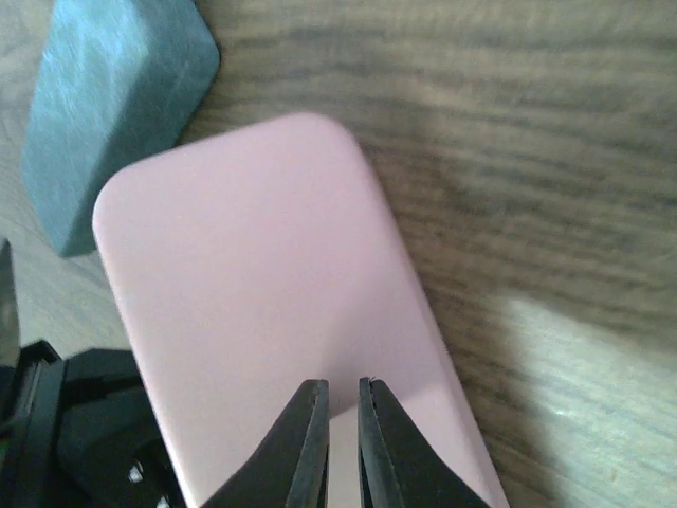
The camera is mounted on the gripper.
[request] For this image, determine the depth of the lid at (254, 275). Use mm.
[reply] 104 millimetres
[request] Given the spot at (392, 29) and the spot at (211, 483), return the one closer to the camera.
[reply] the spot at (211, 483)
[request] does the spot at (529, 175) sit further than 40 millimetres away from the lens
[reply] yes
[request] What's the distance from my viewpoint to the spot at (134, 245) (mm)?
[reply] 103 millimetres
